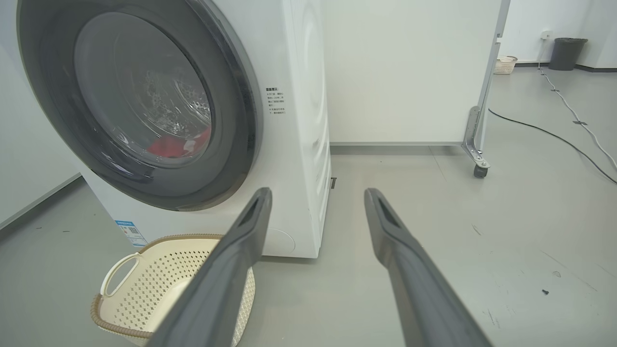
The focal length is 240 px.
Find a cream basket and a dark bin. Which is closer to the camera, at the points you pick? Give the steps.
Cream basket: at (129, 310), depth ≈ 49.9 cm
Dark bin: at (557, 63), depth ≈ 211.2 cm
Compare the depths: 49.9 < 211.2
Answer: cream basket
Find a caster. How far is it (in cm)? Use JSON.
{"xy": [480, 171], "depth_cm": 88.0}
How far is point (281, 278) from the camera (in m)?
0.62
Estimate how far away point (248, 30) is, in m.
0.35
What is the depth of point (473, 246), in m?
0.65
